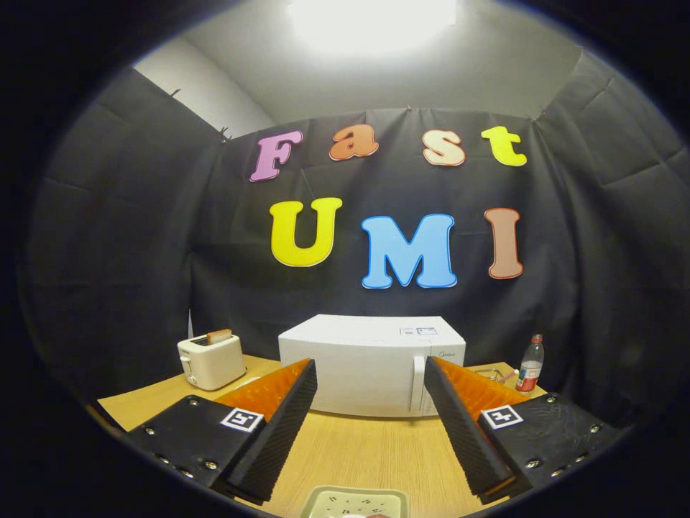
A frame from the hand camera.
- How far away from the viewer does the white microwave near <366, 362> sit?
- 421 mm
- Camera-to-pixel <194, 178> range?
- 957 mm
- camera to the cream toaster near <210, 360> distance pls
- 517 mm
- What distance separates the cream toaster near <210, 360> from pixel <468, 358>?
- 835 mm
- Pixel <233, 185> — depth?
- 1061 mm
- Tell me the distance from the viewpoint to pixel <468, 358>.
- 684 mm
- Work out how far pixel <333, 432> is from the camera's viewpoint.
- 375 mm
